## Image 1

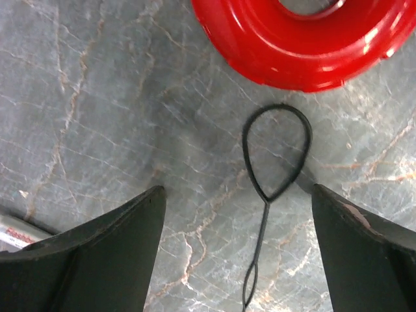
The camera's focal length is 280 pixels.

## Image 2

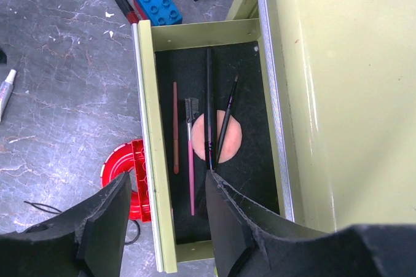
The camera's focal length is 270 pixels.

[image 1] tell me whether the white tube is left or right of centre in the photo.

left

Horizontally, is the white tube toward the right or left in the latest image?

left

